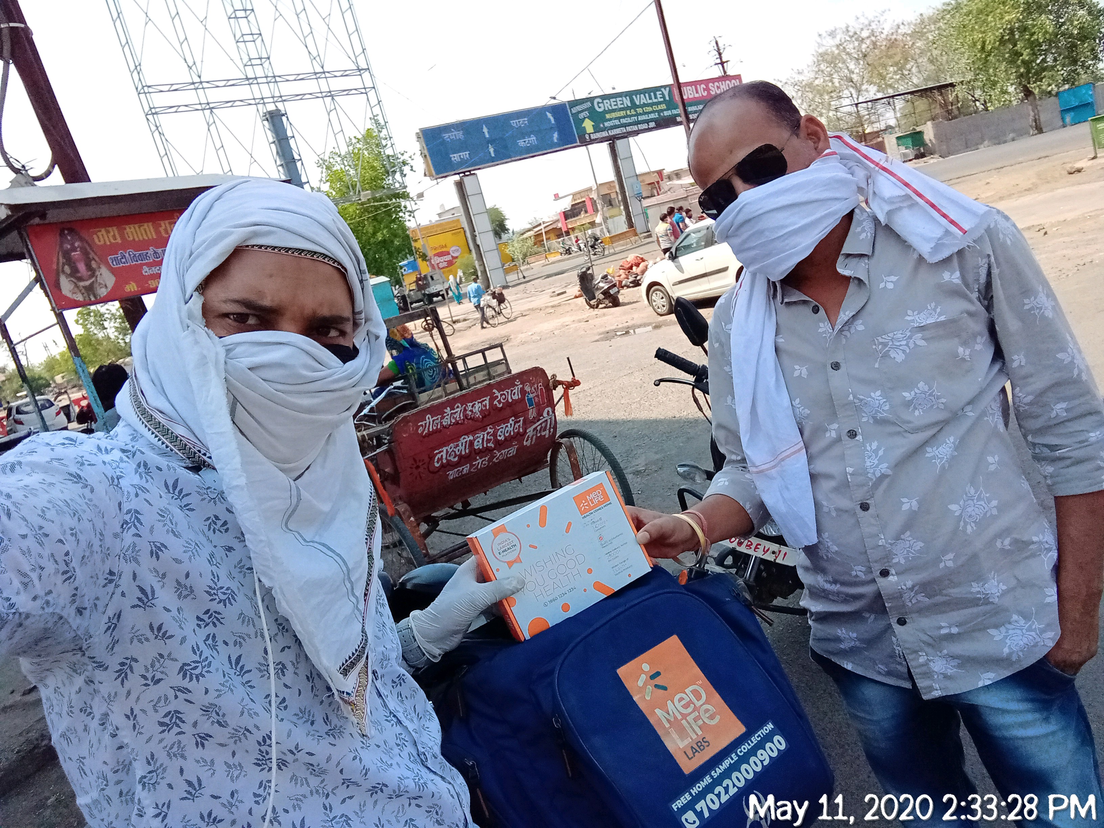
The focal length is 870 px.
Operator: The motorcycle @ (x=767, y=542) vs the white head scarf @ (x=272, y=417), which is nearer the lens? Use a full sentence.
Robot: In the comparison between the motorcycle @ (x=767, y=542) and the white head scarf @ (x=272, y=417), the closer to the camera is the white head scarf.
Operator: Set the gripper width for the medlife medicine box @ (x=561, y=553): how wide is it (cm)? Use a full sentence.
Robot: The span of the medlife medicine box @ (x=561, y=553) from edge to edge is 21.1 centimetres.
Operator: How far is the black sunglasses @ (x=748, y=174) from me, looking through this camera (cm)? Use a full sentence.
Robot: In camera coordinates, the black sunglasses @ (x=748, y=174) has a depth of 115.5 centimetres.
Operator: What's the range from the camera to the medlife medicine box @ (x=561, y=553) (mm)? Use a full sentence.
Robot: From the viewpoint of this photo, the medlife medicine box @ (x=561, y=553) is 1186 millimetres away.
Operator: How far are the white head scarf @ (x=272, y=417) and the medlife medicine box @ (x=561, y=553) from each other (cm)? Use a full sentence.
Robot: The estimated distance from the medlife medicine box @ (x=561, y=553) to the white head scarf @ (x=272, y=417) is 44.4 centimetres.
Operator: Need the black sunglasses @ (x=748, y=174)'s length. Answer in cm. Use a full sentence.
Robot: A ruler laid along the black sunglasses @ (x=748, y=174) would read about 15.3 centimetres.
